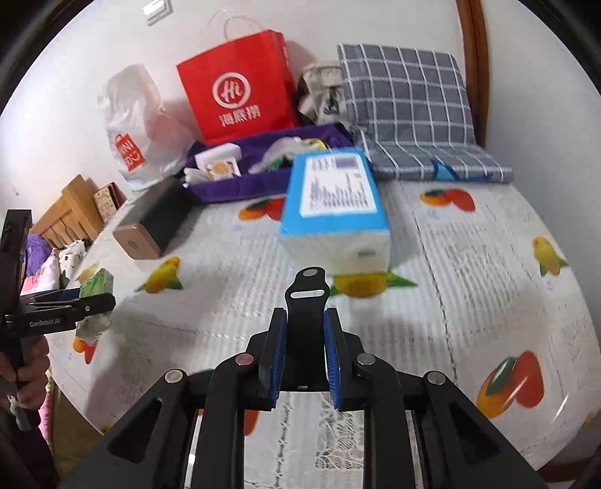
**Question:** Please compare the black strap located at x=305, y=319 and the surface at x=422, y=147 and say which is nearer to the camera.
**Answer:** the black strap located at x=305, y=319

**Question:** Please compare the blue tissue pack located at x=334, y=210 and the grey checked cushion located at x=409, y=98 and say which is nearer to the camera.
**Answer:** the blue tissue pack

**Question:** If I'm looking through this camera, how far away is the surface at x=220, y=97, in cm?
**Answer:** 39 cm

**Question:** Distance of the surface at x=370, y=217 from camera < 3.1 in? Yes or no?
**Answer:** no

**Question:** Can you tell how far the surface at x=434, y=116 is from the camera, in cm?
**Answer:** 33 cm

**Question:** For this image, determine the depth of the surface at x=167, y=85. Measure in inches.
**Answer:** 17 in

